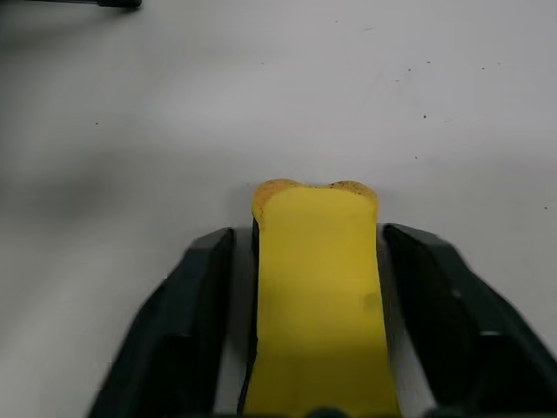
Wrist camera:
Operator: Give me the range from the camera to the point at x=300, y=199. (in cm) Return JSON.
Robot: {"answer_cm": 9.7}
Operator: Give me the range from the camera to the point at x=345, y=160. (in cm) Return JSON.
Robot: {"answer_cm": 12.1}
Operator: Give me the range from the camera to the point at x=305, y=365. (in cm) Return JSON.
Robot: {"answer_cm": 7.6}
